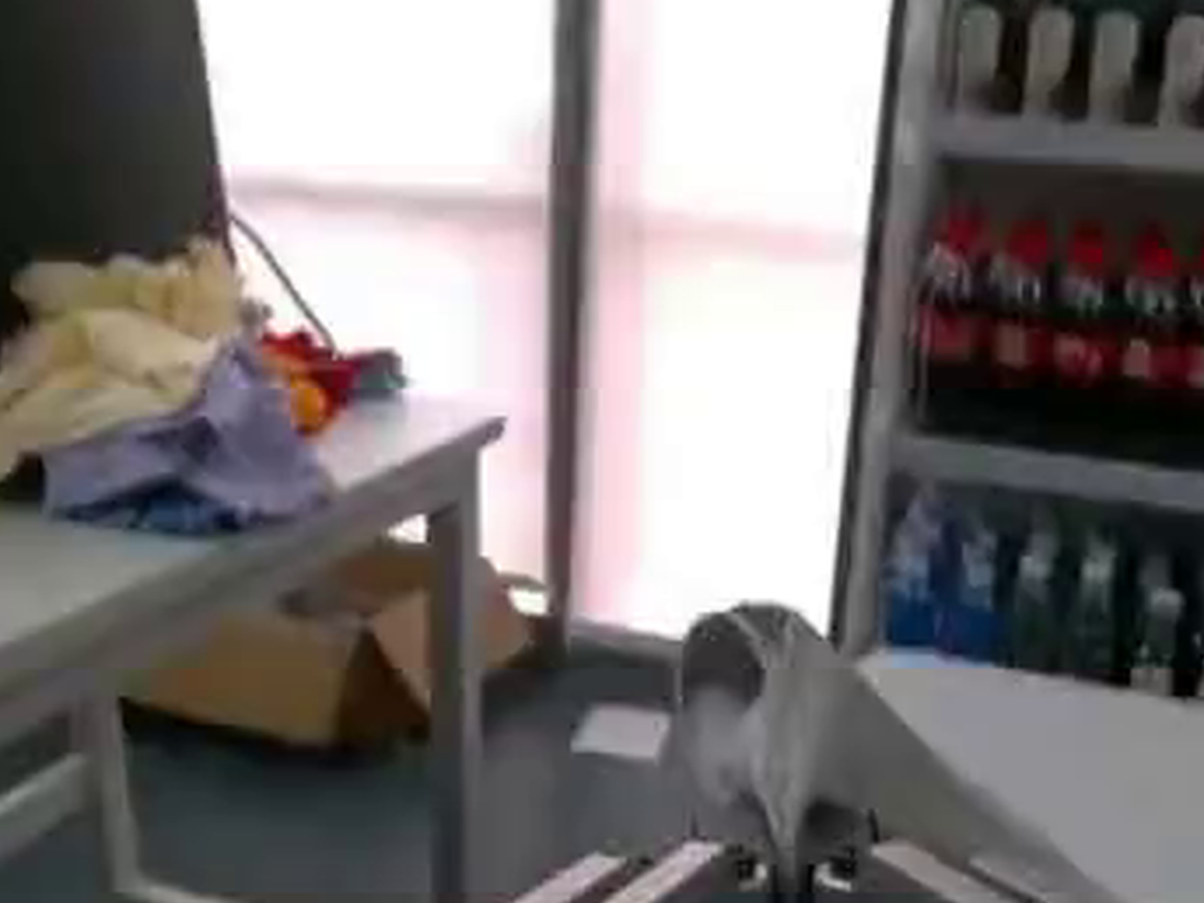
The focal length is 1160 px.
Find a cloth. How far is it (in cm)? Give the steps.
Location: (215, 463)
Edge pixels: (110, 520), (288, 415)
Span in pixels = sqrt((288 - 110)^2 + (520 - 415)^2) = 207 px
Physical span ≈ 14.0 cm
Distance = focal length * physical span / span in pixels = 1160 * 14.0 / 207 = 78.5 cm
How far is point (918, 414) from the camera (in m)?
1.380
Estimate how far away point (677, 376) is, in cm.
207.5
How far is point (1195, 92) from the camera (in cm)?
121.4
